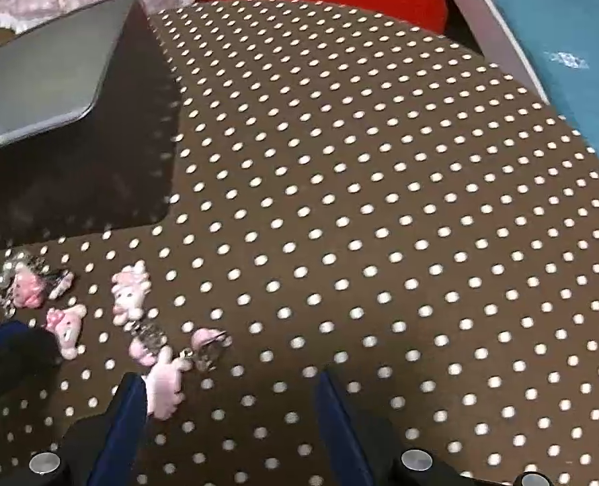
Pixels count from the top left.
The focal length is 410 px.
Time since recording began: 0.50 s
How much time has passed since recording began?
0.50 seconds have passed since recording began.

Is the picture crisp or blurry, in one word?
Blurry

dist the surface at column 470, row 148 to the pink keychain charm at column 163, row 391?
16.9 centimetres

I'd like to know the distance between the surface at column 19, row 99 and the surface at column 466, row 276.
25.9 centimetres

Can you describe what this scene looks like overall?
A round-edged surface is covered in brown fabric with white polka dots. Several small pink figure charms with metal clasps lie at the lower left, near a dark grey object with a shiny top. Dark gripper fingers reach in from the bottom, and bits of red and blue show beyond the far edge.

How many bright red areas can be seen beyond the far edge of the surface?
Just one.

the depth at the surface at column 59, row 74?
19.5 centimetres

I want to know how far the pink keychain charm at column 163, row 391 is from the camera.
13.5 centimetres

